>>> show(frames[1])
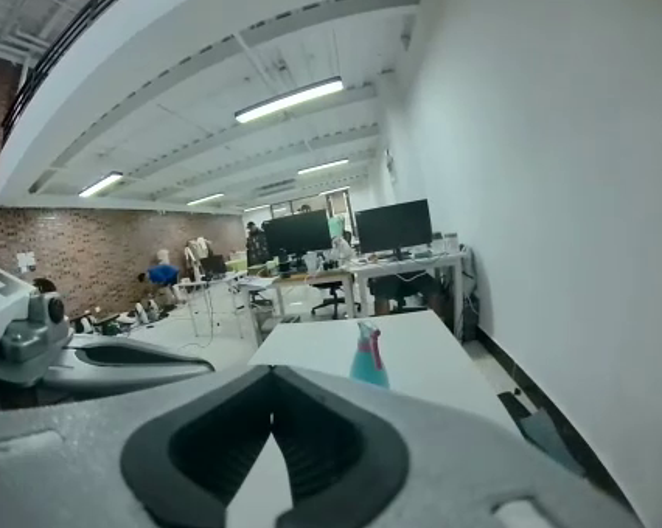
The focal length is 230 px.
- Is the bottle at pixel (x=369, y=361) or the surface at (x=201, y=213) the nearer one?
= bottle at pixel (x=369, y=361)
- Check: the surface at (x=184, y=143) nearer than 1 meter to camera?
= no
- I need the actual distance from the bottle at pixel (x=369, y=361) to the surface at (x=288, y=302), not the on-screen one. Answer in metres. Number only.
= 3.29
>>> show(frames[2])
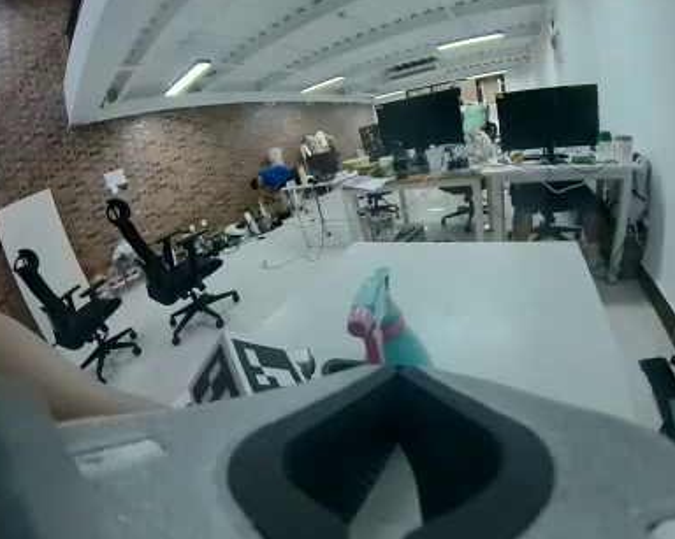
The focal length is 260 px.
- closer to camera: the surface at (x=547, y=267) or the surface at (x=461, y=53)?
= surface at (x=547, y=267)
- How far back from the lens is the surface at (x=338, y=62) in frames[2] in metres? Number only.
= 3.99
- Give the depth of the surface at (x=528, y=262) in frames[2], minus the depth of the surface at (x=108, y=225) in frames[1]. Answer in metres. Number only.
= -2.81
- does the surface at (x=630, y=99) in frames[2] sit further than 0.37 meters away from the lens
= yes
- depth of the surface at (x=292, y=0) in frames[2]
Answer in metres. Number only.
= 2.13
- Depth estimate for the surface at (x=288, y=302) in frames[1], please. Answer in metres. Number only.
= 3.58
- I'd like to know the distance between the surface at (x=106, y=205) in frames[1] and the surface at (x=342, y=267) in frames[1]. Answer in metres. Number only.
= 4.78
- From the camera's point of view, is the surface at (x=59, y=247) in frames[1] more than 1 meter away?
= yes
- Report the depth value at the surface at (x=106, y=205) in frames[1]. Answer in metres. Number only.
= 3.18
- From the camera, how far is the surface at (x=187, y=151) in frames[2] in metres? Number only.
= 4.07
